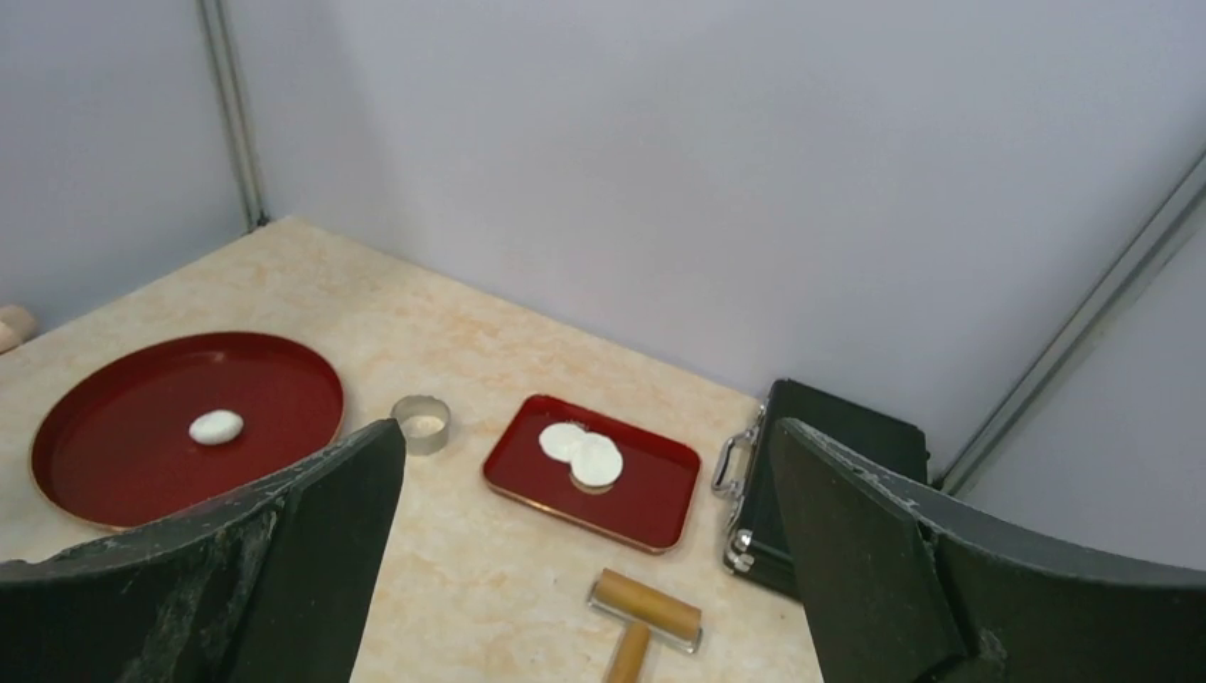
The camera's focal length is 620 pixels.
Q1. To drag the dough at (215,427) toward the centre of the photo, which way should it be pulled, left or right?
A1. right

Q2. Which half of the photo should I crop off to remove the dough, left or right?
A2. left

